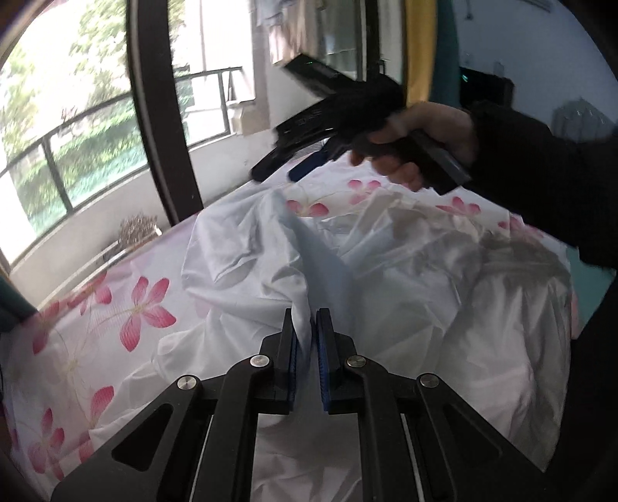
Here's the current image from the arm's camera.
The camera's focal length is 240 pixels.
Give the depth of the large white garment at pixel x=386, y=278 relative to the camera. -> approx. 0.246 metres
Which of the spot at x=246, y=52 or the spot at x=445, y=358 is the shorter distance from the camera? -> the spot at x=445, y=358
Is the spot at x=421, y=196 or is the spot at x=192, y=318 the farther one from the camera? -> the spot at x=421, y=196
Find the depth of the spot at x=340, y=216. -> approx. 0.343 metres
How far back from the spot at x=353, y=443 is the spot at x=112, y=161 along the optical axis? -> approx. 1.047 metres
